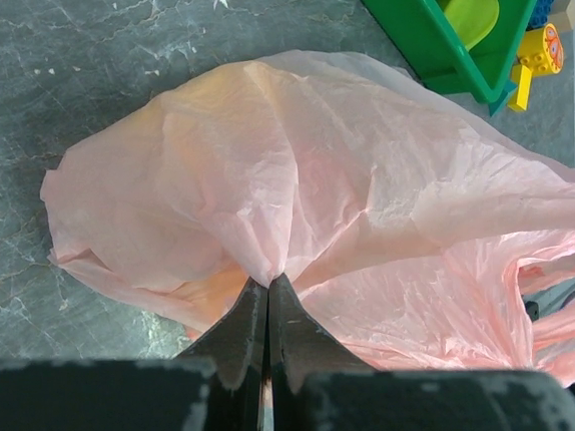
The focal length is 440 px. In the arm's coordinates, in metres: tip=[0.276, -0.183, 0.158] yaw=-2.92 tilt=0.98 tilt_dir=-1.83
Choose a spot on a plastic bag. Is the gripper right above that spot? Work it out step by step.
Plastic bag: pixel (387, 252)
Spot straight below the gripper: (134, 245)
Offset right in the image ≈ 0.061 m
Offset up in the image ≈ 0.006 m
Image right, in the arm's axes = (cos(yaw), sin(yaw)) = (cos(-2.92), sin(-2.92)) = (-0.976, -0.220)
Image up, in the arm's axes = (-sin(yaw), cos(yaw)) = (0.220, -0.976)
Move = offset right · image right + offset up · image up = 0.061 · (-0.976, -0.220) + 0.006 · (0.220, -0.976) = (-0.058, -0.019) m
New position = tip + move = (0.276, -0.183) + (-0.058, -0.019) = (0.218, -0.202) m
Distance to move = √((-0.058)² + (-0.019)²) = 0.061 m
Lined up (within 0.02 m)? 0.061 ≥ 0.02, so no
